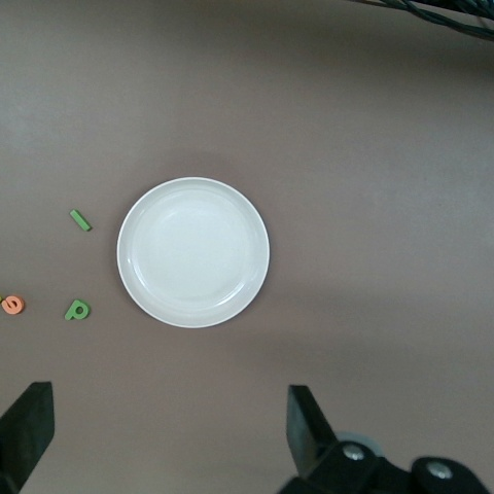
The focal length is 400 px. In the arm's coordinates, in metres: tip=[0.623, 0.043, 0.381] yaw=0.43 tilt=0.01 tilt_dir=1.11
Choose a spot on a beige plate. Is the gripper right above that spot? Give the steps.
Beige plate: at (195, 251)
Where the gripper would land: (186, 262)
Gap right in the image ~ 0.012 m
Gap up in the image ~ 0.016 m
Image right, in the arm's axes = (cos(yaw), sin(yaw)) = (cos(0.43), sin(0.43)) = (0.909, 0.417)
Image up, in the arm's axes = (-sin(yaw), cos(yaw)) = (-0.417, 0.909)
Move = gap right * image right + gap up * image up = 0.012 * (0.909, 0.417) + 0.016 * (-0.417, 0.909) = (0.004, 0.020) m
Target = tip + move = (0.623, 0.043) + (0.004, 0.020) = (0.627, 0.063) m
Length of the move = sqrt(0.004**2 + 0.020**2) = 0.02040 m
Lined up (within 0.02 m)? 0.02040 >= 0.02, so no
